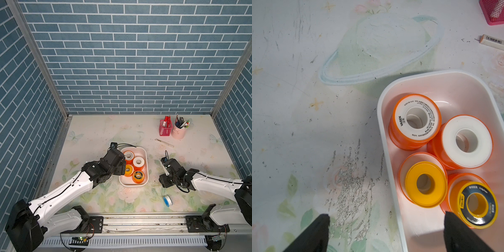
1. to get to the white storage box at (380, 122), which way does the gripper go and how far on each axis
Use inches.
left: 0.3 inches, up: 0.7 inches and forward: 4.3 inches
